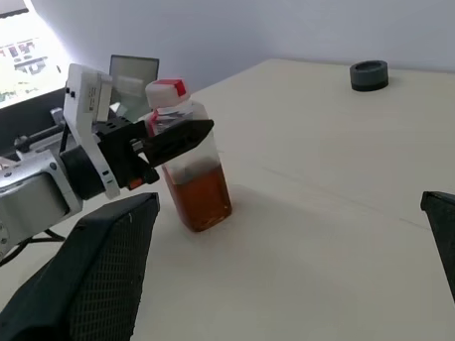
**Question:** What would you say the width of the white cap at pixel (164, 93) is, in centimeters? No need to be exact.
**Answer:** I'd put it at 3 centimeters.

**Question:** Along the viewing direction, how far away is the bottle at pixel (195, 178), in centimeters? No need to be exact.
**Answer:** Around 40 centimeters.

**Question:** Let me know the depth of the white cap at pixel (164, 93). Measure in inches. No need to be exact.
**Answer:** Roughly 15 inches.

